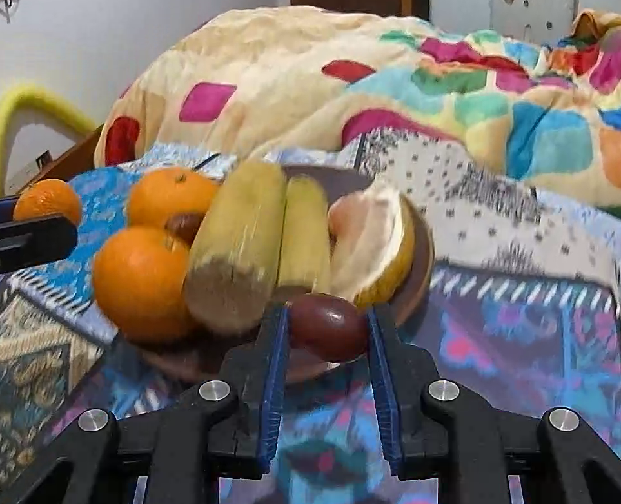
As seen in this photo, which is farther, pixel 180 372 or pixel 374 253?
pixel 374 253

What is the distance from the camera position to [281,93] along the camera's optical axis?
1.792 ft

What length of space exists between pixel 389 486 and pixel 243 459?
0.106 m

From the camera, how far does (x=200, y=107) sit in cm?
58.0

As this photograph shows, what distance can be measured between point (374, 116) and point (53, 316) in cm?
37.3

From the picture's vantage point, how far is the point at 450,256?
0.238m

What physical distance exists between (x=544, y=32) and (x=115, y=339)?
5.517 feet

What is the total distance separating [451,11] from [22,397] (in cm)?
208.1

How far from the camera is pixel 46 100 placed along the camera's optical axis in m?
1.069

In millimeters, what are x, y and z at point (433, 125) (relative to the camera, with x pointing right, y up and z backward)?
(148, 151, -446)

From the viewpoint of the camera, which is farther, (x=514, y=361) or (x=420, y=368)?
(x=514, y=361)

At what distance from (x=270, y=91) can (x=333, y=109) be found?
5.64 inches

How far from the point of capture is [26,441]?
0.521 ft

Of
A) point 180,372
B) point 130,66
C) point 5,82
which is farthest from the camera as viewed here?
point 130,66

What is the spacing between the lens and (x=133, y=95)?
0.679 meters

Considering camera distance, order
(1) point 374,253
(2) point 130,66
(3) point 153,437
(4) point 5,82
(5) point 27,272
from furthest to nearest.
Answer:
(2) point 130,66 > (4) point 5,82 > (5) point 27,272 > (1) point 374,253 > (3) point 153,437

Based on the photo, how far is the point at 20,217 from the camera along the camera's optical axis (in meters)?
0.135

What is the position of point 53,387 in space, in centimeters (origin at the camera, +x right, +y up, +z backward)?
(-15.0, -8.2, -18.9)

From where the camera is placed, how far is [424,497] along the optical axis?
5.32 inches

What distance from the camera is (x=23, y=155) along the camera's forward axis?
1076mm

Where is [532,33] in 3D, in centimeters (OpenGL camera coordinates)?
(87.7, 84.8, -122.1)

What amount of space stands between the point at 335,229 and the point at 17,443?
23.7 cm

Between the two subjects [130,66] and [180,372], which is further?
[130,66]
